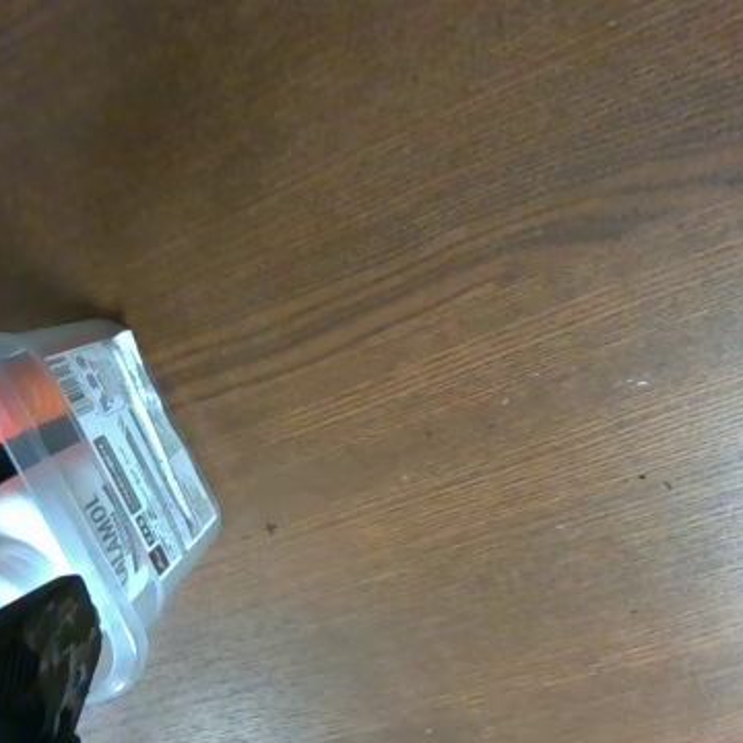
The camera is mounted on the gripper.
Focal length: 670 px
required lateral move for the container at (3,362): left
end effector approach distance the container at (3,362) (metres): 0.13
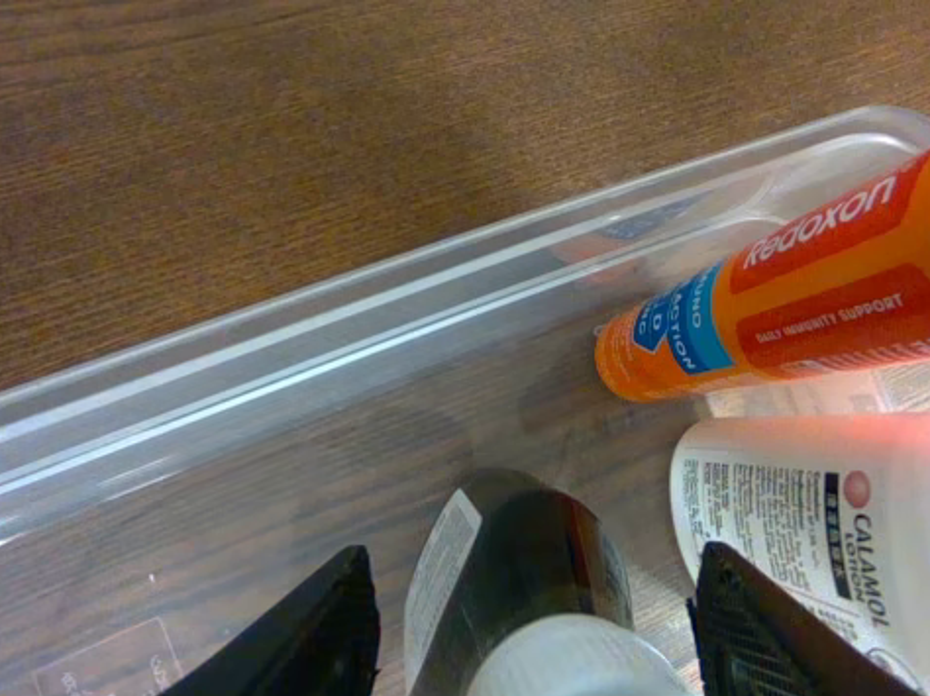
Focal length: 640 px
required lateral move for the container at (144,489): left
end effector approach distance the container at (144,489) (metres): 0.06
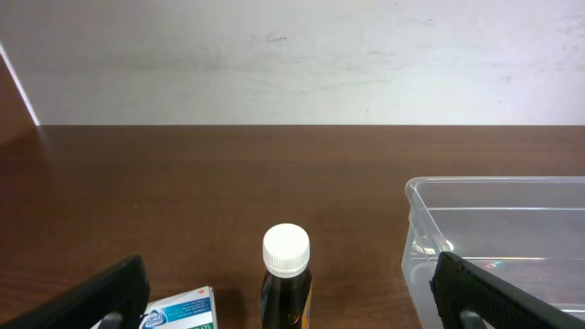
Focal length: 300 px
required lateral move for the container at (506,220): right
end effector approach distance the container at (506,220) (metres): 0.16
